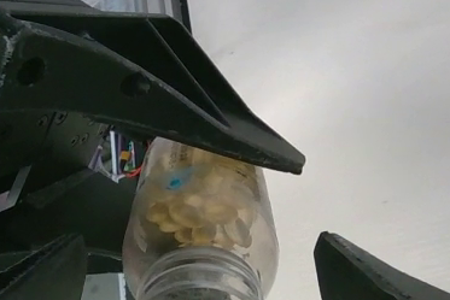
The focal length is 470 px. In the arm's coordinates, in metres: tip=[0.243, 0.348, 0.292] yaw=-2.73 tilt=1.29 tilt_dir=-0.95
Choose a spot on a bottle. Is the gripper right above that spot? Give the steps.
Bottle: pixel (200, 254)
Where the gripper would land: (200, 241)
Gap right in the image ≈ 0.012 m
Gap up in the image ≈ -0.008 m
Image right, in the arm's axes = (cos(yaw), sin(yaw)) = (cos(-2.73), sin(-2.73)) = (-0.916, -0.400)
Image up, in the arm's axes = (-sin(yaw), cos(yaw)) = (0.400, -0.916)
Move = gap right × image right + gap up × image up = 0.012 × (-0.916, -0.400) + (-0.008) × (0.400, -0.916) = (-0.014, 0.003) m
Target = tip + move = (0.243, 0.348) + (-0.014, 0.003) = (0.229, 0.351) m
Length of the move = √((-0.014)² + 0.003²) = 0.014 m
Lined up (within 0.02 m)? 0.014 < 0.02, so yes
